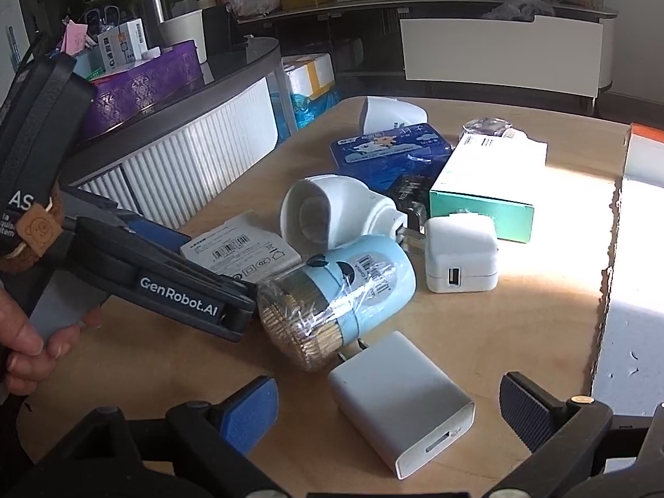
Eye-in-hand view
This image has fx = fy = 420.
With the gripper camera fixed, should the white charger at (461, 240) be shifted right or left to centre it horizontally? Format: JSON
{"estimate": "left"}

With the white charger as the reference, is the blue floss-pick box at (377, 157) down or up on screen? Format: JSON
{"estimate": "up"}

Is the width of the white charger under 1.9 cm? Format: JSON
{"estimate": false}

